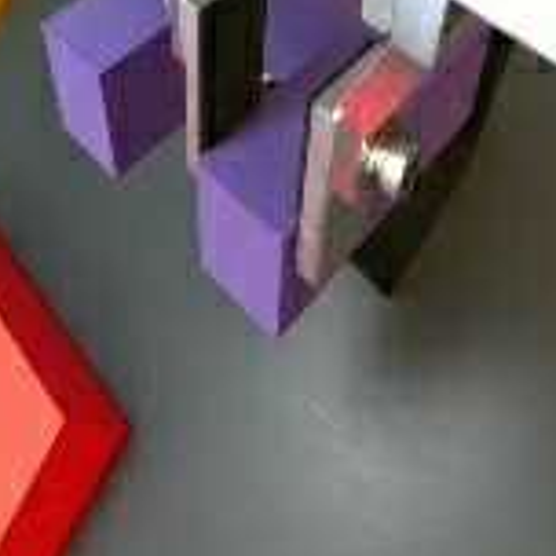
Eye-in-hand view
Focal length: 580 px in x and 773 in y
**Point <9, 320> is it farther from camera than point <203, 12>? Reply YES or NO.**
YES

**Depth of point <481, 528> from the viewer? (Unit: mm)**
229 mm

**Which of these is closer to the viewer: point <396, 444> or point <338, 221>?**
point <338, 221>

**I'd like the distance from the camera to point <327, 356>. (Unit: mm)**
263 mm

